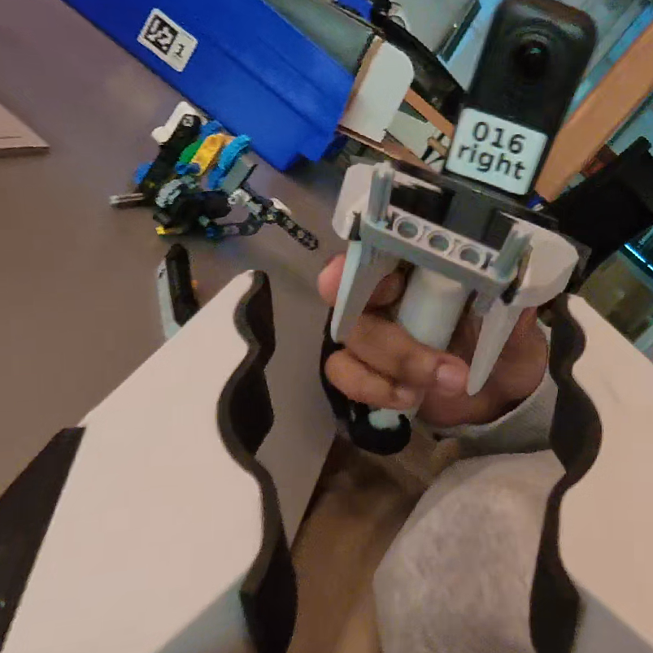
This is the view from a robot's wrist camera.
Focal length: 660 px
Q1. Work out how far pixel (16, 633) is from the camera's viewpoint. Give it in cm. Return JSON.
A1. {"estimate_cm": 7}

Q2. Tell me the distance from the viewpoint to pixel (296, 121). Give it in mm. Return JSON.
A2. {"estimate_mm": 565}

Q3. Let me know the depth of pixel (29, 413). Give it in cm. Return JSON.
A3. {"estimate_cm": 21}

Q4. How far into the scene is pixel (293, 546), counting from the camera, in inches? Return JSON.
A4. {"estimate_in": 9}

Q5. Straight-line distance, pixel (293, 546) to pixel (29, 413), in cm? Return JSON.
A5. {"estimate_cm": 10}

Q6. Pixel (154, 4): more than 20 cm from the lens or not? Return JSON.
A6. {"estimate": true}

